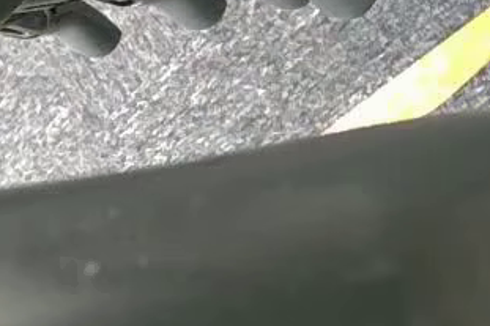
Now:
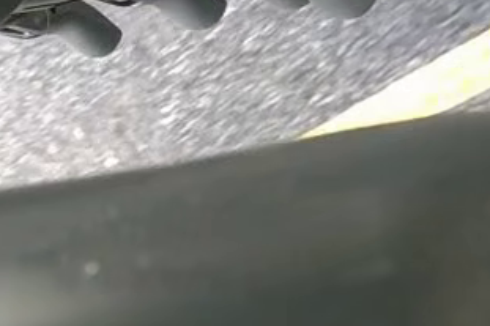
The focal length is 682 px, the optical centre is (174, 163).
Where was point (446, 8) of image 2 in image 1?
[377, 44]
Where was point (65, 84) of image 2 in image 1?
[17, 160]
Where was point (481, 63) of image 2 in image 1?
[417, 92]
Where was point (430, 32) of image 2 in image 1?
[366, 68]
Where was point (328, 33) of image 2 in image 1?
[270, 81]
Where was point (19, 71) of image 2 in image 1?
out of view
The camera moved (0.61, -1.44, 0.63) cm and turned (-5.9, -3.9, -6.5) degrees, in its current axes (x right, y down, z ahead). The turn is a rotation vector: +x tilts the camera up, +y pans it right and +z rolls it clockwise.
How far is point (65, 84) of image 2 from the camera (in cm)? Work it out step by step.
Match in image 1: (17, 160)
Lens distortion: small
With the camera's turn undone = (17, 160) rotated by (5.9, 3.9, 6.5) degrees = (70, 75)
Parallax in y = 75 - 84 = -9 px, too small to triangulate
Estimated depth ≈ 109.5 cm
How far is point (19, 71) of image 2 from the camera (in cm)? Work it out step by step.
Match in image 1: out of view, so can't triangulate
Estimated depth ≈ 116.2 cm
